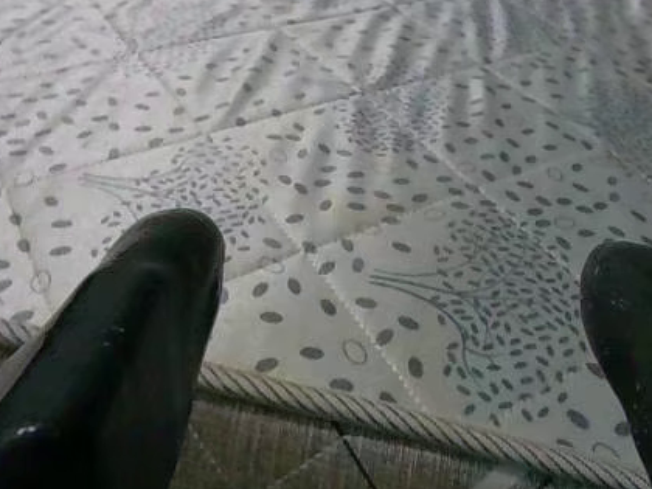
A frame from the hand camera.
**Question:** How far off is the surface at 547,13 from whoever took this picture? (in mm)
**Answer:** Looking through the camera, the surface at 547,13 is about 476 mm away.

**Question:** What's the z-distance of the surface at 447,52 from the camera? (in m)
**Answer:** The surface at 447,52 lies at roughly 0.418 m from the camera.

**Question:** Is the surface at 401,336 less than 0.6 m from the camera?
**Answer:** yes

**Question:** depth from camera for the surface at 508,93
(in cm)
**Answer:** The estimated depth of the surface at 508,93 from the camera is 38.4 cm.

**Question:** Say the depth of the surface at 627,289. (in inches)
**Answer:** The camera is separated from the surface at 627,289 by 3.4 in.

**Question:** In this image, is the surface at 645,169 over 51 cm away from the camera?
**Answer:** no

